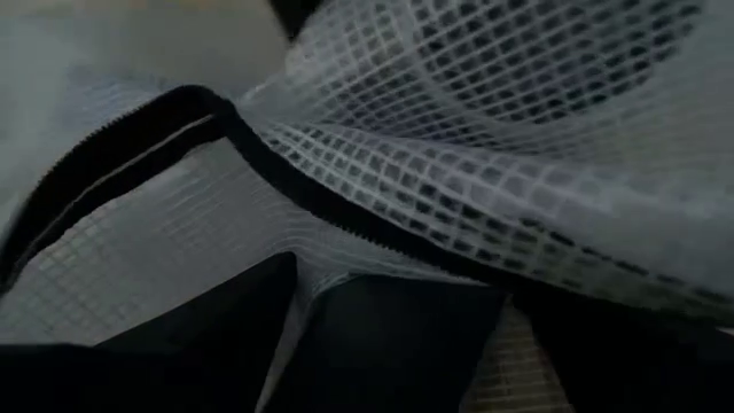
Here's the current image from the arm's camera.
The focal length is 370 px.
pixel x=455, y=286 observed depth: 4 in
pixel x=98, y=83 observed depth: 6 in
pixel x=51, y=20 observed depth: 7 in
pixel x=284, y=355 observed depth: 4 in
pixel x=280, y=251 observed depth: 4 in
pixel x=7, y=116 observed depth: 6 in
